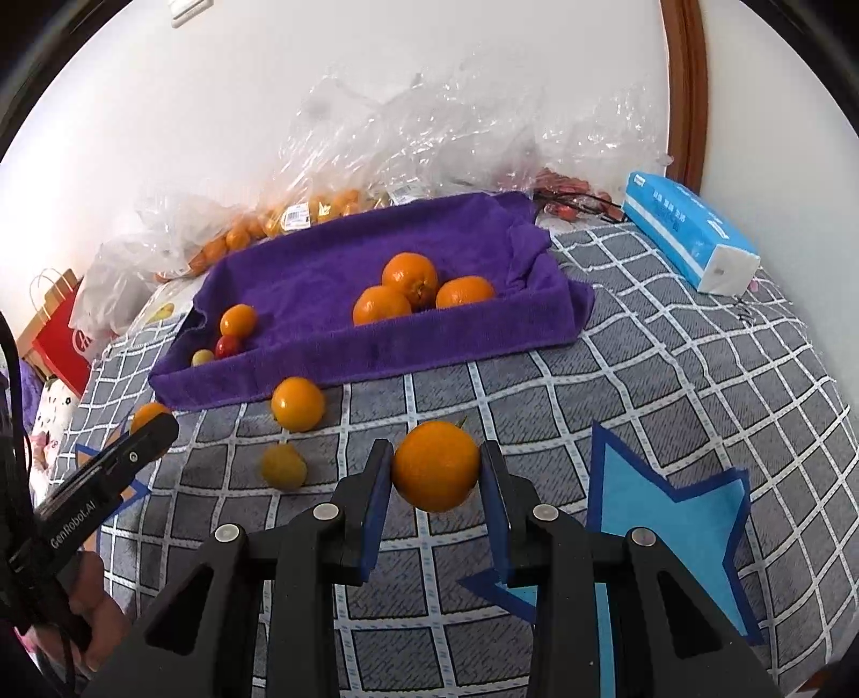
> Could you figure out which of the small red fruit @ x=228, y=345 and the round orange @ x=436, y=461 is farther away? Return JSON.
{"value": "small red fruit"}
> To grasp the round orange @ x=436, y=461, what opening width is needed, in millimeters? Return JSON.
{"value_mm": 29}
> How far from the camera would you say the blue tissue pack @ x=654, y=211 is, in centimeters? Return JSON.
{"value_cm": 25.9}
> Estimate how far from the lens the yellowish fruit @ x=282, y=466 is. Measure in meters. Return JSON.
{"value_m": 0.159}
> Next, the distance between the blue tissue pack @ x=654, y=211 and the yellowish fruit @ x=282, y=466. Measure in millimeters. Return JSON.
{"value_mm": 388}
